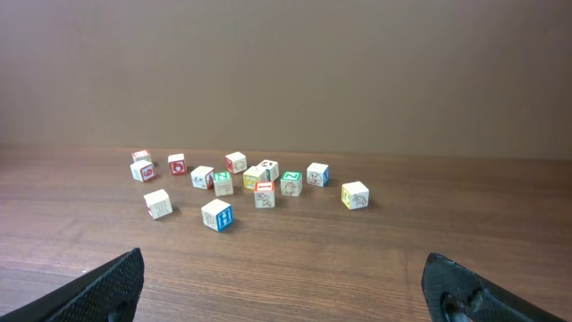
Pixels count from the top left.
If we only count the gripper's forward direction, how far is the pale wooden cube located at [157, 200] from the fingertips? 29.9 cm
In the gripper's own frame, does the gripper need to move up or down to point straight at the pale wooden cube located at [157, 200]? Down
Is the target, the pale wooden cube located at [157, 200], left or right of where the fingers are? Left
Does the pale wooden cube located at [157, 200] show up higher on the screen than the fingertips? Yes
